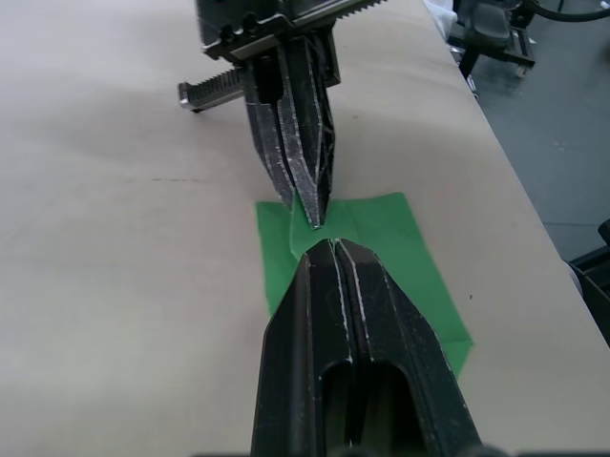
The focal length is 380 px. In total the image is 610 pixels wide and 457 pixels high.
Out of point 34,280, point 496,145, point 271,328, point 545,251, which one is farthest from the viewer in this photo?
point 496,145

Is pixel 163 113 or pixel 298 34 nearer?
pixel 298 34

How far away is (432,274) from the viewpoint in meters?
0.157

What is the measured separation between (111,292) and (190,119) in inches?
4.28

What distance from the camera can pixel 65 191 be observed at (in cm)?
16.3

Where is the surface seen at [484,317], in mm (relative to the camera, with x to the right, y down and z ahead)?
(70, 35, 148)

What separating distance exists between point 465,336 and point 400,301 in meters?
0.087

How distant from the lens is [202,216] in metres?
0.163

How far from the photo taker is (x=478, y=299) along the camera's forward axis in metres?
0.153

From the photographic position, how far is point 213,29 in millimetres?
141

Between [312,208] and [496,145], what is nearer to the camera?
[312,208]

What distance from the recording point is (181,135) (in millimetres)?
196

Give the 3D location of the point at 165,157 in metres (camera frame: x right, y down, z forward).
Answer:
(-0.069, -0.035, 0.184)

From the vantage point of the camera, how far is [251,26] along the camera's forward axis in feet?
0.453

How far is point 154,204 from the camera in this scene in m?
0.164

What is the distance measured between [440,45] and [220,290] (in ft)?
0.972

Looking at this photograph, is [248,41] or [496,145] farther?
[496,145]

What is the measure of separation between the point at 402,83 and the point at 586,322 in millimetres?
188

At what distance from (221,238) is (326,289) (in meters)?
0.094

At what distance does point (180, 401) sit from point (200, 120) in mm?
146

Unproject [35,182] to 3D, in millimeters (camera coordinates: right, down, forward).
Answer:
(-119, -20, 164)

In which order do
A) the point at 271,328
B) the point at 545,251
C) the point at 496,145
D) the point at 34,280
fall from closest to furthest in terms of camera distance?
the point at 271,328, the point at 34,280, the point at 545,251, the point at 496,145

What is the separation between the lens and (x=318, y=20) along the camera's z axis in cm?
13.9
